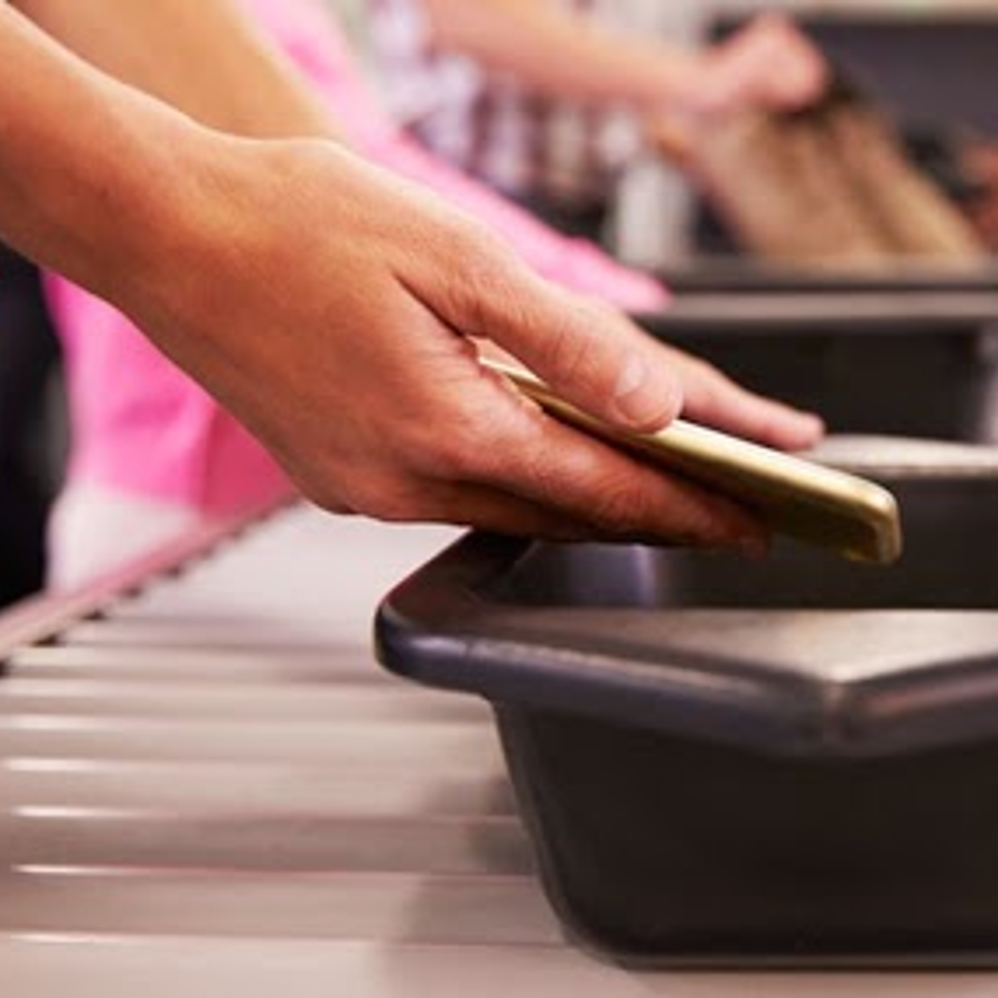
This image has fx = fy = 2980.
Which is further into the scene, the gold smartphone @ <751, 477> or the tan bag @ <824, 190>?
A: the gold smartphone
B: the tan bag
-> B: the tan bag
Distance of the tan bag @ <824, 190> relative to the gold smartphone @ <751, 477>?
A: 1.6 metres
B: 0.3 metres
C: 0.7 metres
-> A: 1.6 metres
